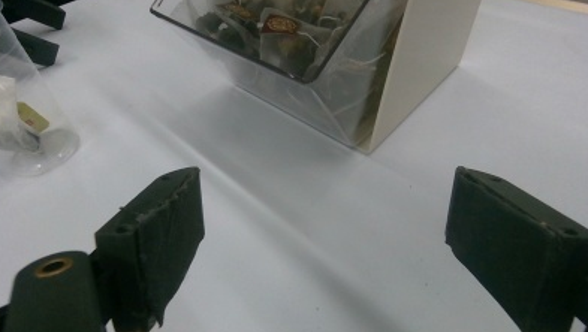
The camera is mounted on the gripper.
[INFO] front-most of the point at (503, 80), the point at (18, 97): the point at (18, 97)
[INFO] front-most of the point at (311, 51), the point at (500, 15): the point at (311, 51)
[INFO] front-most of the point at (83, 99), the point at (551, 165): the point at (551, 165)
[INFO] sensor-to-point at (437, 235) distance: 16.8 cm
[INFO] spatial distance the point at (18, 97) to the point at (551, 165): 32.0 cm
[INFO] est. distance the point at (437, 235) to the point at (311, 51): 11.8 cm
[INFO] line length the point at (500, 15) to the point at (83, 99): 38.2 cm
